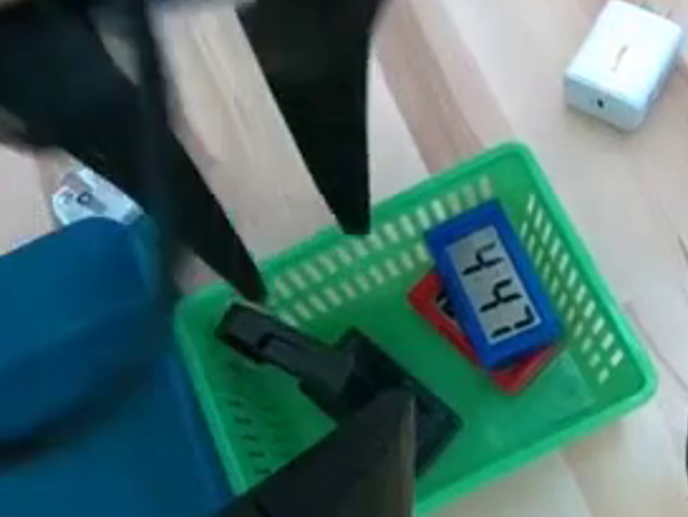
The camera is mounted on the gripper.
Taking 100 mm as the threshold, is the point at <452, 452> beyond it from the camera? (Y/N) Y.
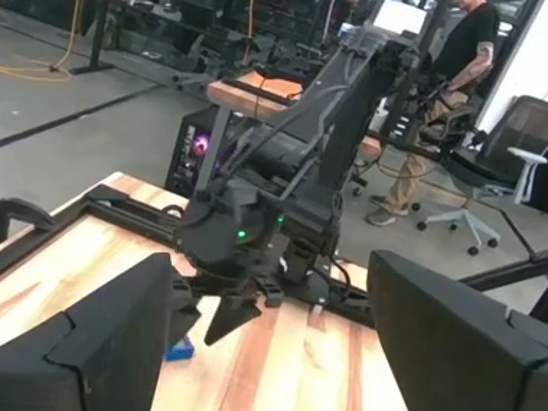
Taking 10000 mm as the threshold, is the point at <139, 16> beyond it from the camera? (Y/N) N.
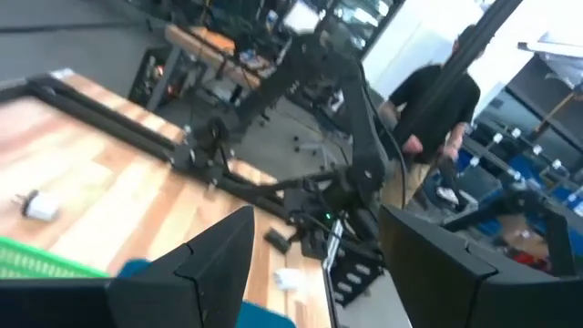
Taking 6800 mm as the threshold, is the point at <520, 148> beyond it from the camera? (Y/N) N.
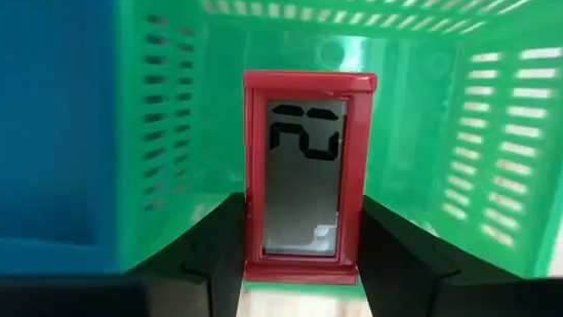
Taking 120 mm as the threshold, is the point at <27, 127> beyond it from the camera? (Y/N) Y.
